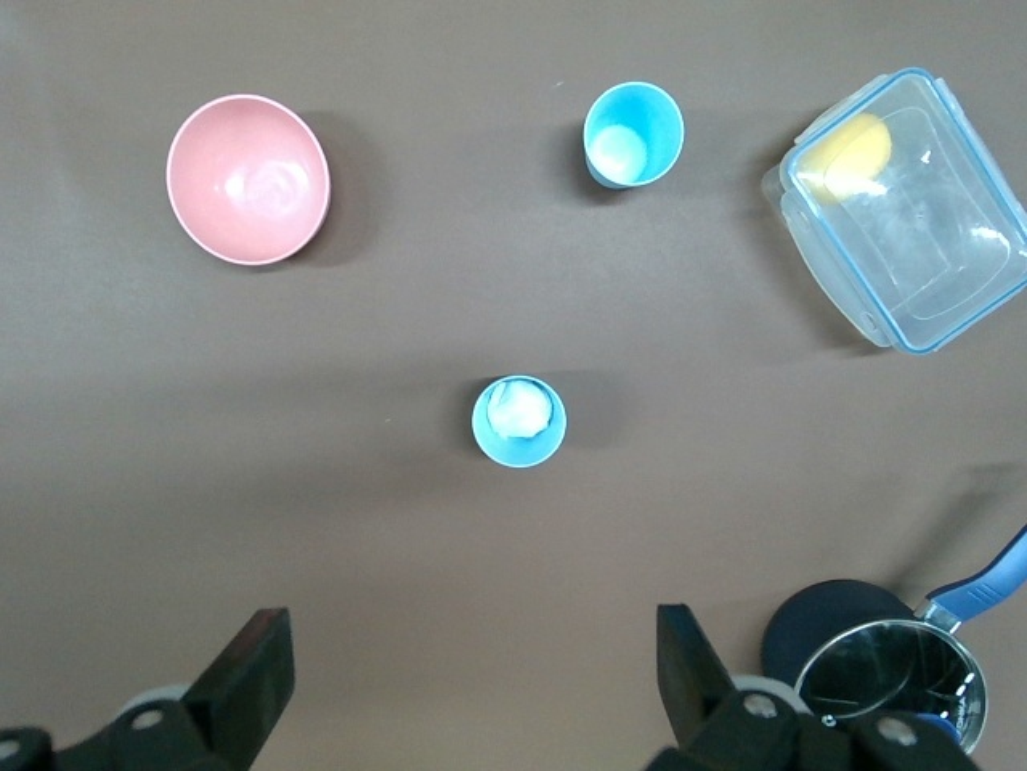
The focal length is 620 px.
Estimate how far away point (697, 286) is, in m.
0.565
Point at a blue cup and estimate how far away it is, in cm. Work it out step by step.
Pixel: (633, 124)
Edges: (634, 82), (634, 185)
Size in pixels = 185 - 82 = 103 px
Physical size: about 8.7 cm
Depth = focal length * physical size / size in pixels = 620 * 8.7 / 103 = 52.4 cm
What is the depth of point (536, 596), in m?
0.615
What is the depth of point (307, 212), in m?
0.541
